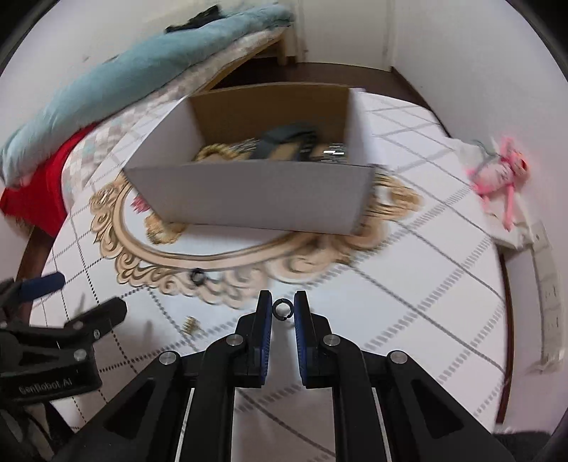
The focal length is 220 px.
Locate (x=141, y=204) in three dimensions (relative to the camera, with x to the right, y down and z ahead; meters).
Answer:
(-0.153, -0.040, 0.201)

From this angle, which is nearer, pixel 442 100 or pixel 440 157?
pixel 440 157

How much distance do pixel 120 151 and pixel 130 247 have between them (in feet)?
0.766

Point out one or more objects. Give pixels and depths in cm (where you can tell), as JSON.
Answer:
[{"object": "small dark ring", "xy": [282, 309]}, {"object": "teal blanket", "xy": [141, 60]}, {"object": "white cardboard box", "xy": [248, 195], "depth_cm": 13.8}, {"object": "pink soft toy", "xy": [500, 171]}]

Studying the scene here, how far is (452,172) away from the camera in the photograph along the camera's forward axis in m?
0.190

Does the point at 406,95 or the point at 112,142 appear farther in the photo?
the point at 406,95

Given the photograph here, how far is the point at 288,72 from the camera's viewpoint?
4.797 ft

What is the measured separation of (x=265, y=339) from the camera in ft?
0.257

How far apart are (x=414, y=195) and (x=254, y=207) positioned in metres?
0.149

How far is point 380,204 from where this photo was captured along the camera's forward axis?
175 millimetres

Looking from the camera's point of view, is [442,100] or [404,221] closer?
[404,221]

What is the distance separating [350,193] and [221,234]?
0.343 feet

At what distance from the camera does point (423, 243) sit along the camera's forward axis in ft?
0.502

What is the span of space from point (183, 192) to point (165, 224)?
6.0cm

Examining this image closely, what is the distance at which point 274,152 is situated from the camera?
5.81 inches

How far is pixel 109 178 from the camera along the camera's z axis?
242mm

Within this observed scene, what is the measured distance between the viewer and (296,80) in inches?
52.87

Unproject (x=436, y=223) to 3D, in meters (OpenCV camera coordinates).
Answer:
(0.138, -0.016, 0.160)
